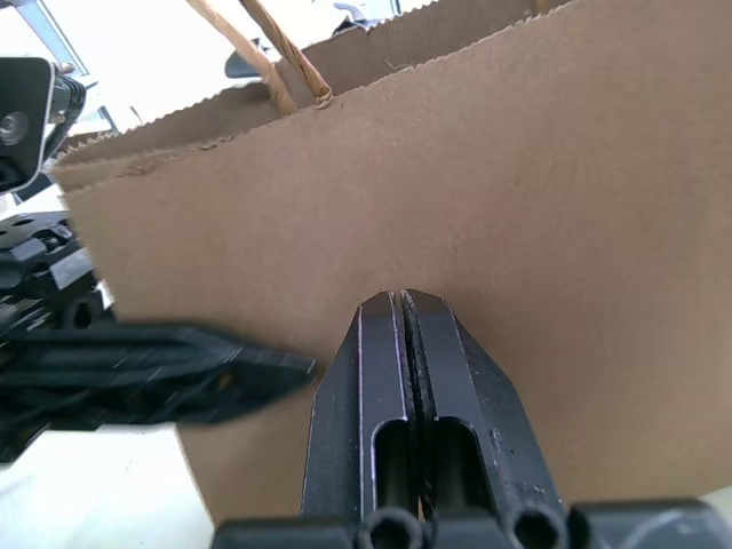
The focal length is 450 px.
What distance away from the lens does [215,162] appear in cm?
9.7

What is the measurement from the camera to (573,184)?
0.316 ft

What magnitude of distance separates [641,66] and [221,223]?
0.305 ft

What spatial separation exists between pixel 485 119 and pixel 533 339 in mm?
50

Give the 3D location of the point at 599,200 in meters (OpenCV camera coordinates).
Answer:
(0.050, -0.016, 0.095)

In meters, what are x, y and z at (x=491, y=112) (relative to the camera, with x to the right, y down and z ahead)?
(0.026, -0.033, 0.090)

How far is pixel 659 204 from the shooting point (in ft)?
0.317

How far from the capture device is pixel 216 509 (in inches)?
4.93

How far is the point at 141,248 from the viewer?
0.098m

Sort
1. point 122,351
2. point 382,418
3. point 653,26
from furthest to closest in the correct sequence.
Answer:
point 122,351 > point 653,26 > point 382,418

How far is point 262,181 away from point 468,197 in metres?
0.045

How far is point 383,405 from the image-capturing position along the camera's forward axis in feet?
0.208

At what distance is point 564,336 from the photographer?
0.345ft

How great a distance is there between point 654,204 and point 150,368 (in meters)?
0.119

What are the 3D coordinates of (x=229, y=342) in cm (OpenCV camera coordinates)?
(-3.1, 1.6, 10.6)

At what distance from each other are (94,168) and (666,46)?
0.390 ft

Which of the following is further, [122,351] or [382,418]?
[122,351]

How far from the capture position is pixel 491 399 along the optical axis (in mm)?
64

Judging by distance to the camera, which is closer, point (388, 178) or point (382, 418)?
point (382, 418)

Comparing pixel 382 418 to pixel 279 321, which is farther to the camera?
pixel 279 321

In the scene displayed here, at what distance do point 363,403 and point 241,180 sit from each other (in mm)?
58

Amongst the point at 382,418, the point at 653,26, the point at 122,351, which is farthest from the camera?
the point at 122,351

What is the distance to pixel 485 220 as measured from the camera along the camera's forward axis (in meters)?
0.100
